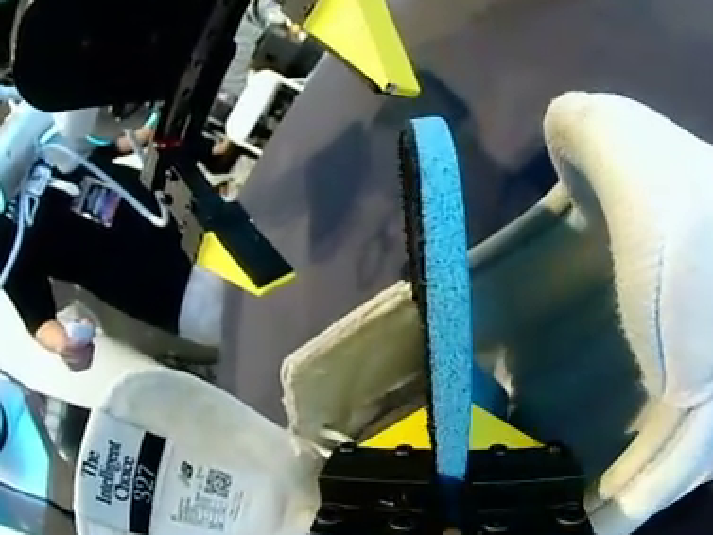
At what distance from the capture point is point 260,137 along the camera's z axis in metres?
2.287

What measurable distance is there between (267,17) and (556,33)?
122.47 inches

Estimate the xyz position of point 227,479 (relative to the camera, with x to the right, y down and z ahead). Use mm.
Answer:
(-48, 71, 118)

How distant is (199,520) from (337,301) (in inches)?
9.33

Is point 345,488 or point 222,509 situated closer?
point 345,488

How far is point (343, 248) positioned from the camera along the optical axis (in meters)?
0.360

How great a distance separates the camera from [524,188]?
20.2 centimetres

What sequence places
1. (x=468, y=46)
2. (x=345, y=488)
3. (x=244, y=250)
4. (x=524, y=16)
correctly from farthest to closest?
1. (x=468, y=46)
2. (x=524, y=16)
3. (x=244, y=250)
4. (x=345, y=488)

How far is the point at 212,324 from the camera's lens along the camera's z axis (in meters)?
0.888

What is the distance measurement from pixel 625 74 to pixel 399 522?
0.749 feet

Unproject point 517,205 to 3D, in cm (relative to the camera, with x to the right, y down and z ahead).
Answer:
(8.7, -3.5, 20.3)

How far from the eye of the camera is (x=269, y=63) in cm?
237.8

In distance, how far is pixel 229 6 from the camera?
0.135m

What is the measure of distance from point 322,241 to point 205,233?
0.822 ft

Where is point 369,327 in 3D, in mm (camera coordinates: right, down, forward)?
(3, 17, 111)

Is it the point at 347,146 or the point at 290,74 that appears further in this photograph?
the point at 290,74

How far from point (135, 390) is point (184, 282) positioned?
86.0cm

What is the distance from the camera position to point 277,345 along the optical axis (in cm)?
42.0

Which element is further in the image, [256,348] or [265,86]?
[265,86]

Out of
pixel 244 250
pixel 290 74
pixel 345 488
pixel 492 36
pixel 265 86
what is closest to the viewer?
pixel 345 488

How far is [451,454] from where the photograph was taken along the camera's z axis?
0.246ft

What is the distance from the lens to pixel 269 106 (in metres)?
2.217

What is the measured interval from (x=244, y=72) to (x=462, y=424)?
337.4cm
